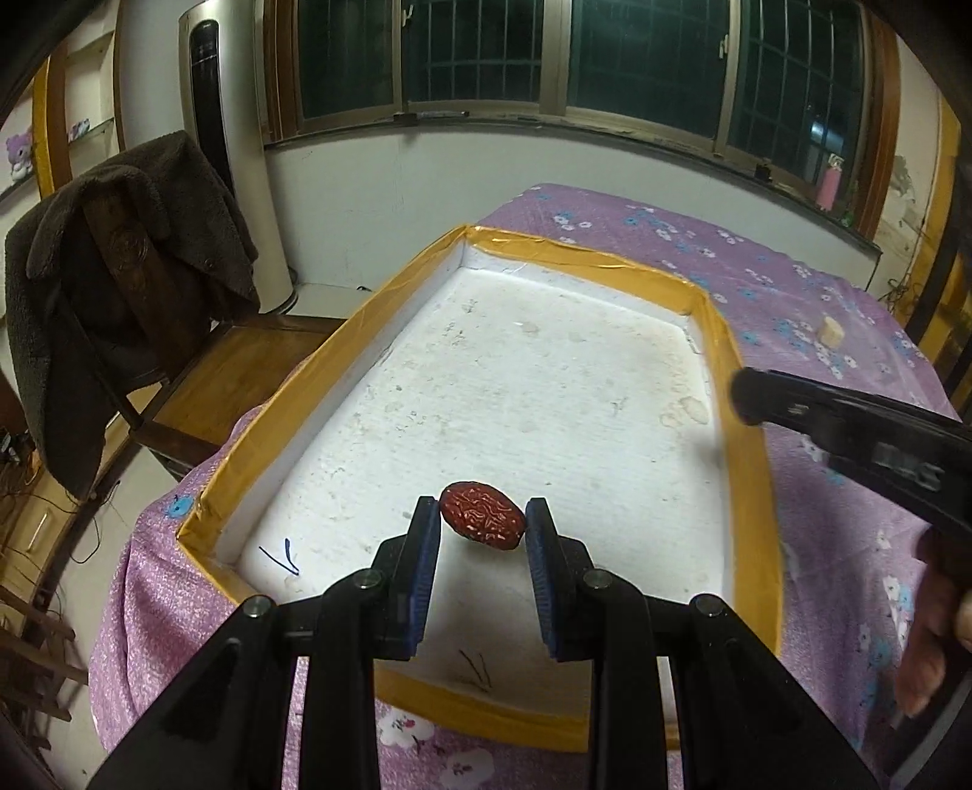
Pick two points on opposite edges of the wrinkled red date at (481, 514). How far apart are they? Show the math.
Physical size ≈ 1.8 cm
Edge pixels: (473, 539), (491, 486)
Size in pixels = √((491 − 473)² + (539 − 486)²) = 56 px
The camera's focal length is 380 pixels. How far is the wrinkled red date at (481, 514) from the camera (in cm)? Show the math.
Depth = focal length × physical size ÷ size in pixels = 380 × 1.8 ÷ 56 = 12.2 cm
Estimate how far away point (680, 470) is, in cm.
18.4
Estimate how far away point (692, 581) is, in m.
0.14
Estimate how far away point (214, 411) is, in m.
0.57
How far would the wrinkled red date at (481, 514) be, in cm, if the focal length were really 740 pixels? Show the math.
Depth = focal length × physical size ÷ size in pixels = 740 × 1.8 ÷ 56 = 23.8 cm
